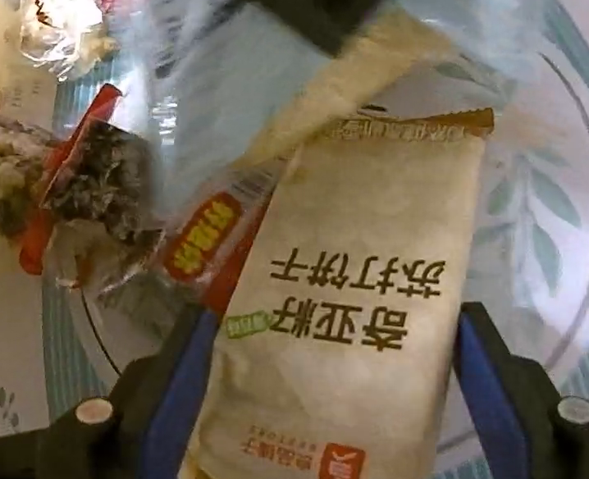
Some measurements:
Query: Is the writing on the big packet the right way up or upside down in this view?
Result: The writing is upside down.
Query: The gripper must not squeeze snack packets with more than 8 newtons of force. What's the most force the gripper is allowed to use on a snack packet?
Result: It may use at most 8 newtons.
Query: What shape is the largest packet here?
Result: It is roughly rectangular.
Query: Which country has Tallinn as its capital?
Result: Tallinn is the capital of Estonia.
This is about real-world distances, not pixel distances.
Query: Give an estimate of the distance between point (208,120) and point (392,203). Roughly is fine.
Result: approximately 55 millimetres
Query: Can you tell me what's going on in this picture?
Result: A beige packet with Chinese writing lies between two dark gripper fingers, with other wrapped items beside it on a leaf-patterned surface.
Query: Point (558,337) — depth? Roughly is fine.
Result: approximately 135 millimetres
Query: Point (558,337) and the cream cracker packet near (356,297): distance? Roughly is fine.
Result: approximately 70 millimetres
